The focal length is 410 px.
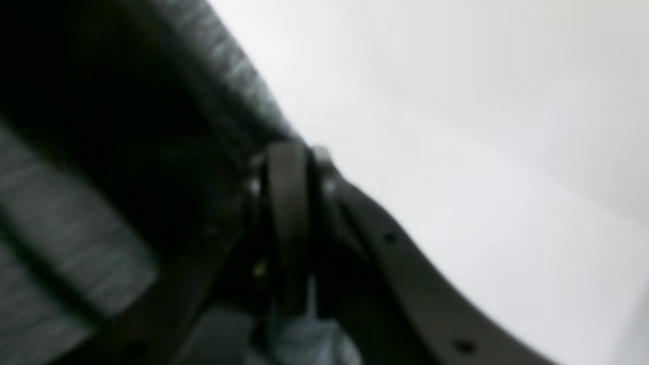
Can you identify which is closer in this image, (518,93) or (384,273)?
(384,273)

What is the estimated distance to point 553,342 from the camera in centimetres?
27.3

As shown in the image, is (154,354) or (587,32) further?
(587,32)

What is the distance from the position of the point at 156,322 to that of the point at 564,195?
30.0 centimetres

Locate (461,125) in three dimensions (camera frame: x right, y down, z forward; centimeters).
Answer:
(8.7, -3.6, 27.0)

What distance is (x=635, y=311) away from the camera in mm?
299

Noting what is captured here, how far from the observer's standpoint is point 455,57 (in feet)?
0.904

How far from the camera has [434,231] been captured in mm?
252

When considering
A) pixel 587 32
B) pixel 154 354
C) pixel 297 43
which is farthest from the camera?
pixel 587 32

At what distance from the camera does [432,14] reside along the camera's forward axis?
27.4cm

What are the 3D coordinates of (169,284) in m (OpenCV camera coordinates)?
(-0.027, 0.018, 0.070)

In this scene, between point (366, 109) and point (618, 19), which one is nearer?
point (366, 109)

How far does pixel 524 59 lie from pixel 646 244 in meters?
0.165

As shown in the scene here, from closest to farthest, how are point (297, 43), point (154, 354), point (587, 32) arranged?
1. point (154, 354)
2. point (297, 43)
3. point (587, 32)

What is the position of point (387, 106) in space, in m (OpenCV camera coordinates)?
(0.037, -0.045, 0.251)

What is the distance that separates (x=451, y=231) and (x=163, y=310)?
0.719 feet

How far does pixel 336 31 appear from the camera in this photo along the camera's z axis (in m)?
0.246

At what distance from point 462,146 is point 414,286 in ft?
0.708

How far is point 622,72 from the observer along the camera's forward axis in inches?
12.82

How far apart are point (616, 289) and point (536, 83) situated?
157 mm

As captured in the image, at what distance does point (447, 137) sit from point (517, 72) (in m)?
0.077

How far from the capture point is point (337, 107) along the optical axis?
0.239 metres

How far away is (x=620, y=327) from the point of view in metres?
0.294
